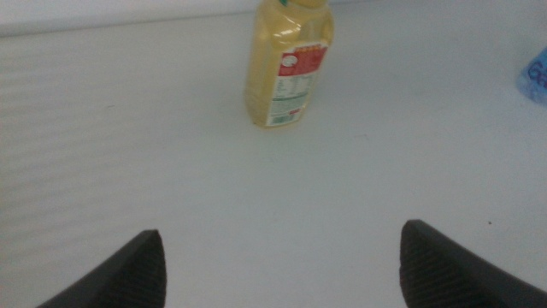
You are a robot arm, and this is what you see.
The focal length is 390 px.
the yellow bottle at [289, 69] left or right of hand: right
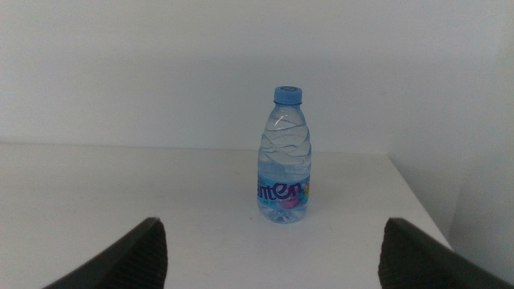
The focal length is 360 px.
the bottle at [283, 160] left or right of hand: right
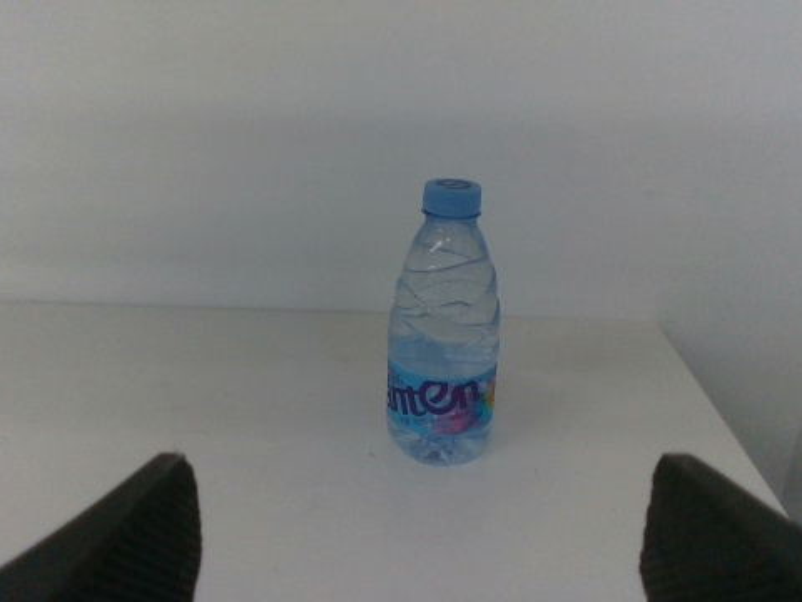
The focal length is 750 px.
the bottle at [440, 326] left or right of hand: right
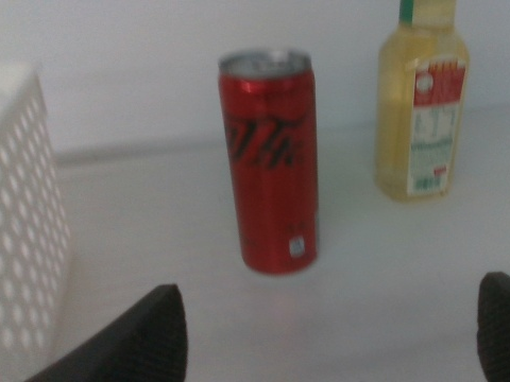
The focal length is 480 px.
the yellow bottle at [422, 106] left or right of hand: right
